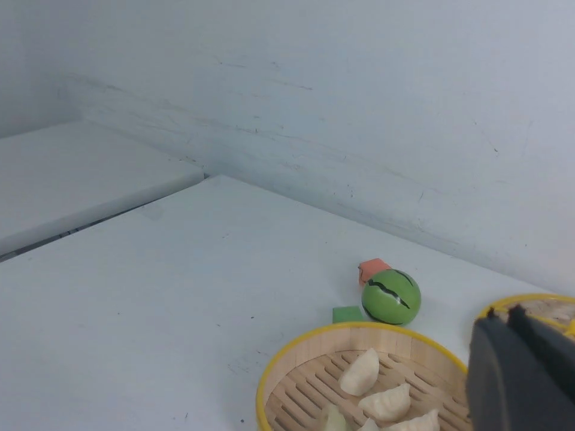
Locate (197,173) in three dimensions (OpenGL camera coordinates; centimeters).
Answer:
(-20.9, 9.7, -127.0)

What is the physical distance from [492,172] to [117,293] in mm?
591

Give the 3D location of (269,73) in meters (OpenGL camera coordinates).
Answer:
(-0.034, 0.272, -1.050)

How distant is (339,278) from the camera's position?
83.8 centimetres

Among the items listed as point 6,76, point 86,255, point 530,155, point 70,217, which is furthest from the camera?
point 6,76

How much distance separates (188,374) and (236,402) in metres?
0.08

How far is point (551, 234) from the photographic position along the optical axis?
30.59 inches

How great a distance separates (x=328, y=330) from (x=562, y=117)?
0.42m

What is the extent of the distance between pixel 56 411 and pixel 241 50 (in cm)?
73.8

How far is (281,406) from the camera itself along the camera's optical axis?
0.57 metres

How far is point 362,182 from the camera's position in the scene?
985 millimetres

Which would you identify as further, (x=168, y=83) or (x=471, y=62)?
(x=168, y=83)

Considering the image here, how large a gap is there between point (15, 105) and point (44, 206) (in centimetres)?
72.9

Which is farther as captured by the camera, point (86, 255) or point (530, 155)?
point (86, 255)

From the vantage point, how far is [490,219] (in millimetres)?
834

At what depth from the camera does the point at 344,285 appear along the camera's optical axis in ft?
2.69

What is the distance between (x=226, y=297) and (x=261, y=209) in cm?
30.7

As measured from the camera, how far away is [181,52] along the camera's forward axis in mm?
1207

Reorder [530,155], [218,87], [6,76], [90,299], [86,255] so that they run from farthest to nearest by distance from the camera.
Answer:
[6,76]
[218,87]
[86,255]
[90,299]
[530,155]

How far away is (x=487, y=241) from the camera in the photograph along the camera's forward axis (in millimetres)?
850

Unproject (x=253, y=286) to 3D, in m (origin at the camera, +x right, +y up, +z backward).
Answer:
(-0.052, -0.109, -0.828)

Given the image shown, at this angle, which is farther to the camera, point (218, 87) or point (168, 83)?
point (168, 83)

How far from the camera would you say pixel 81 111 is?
1.63 m
